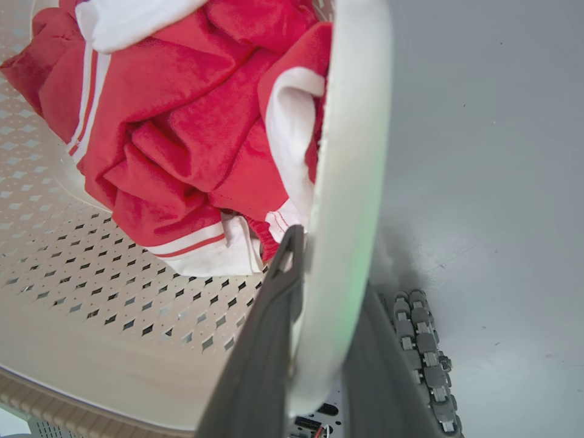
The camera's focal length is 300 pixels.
Prompt: I need to know which of the surface at (522, 250) and the surface at (222, 129) is farther from the camera.
Response: surface at (522, 250)

Prompt: How far back from the lens is the surface at (536, 327), in inches? Digits only.
Response: 10.2

Prompt: Along the viewing direction, how far away is the surface at (494, 218), in inches? Digits only.
Response: 10.0

Prompt: What's the depth of the surface at (583, 238) in this frame, in inches? Digits only.
Response: 9.5

Prompt: Looking at this photo, what's the depth of the surface at (512, 221), in inches? Digits only.
Response: 9.8

Prompt: What is the distance between the camera and the surface at (573, 221), in inches? Digits only.
Response: 9.5

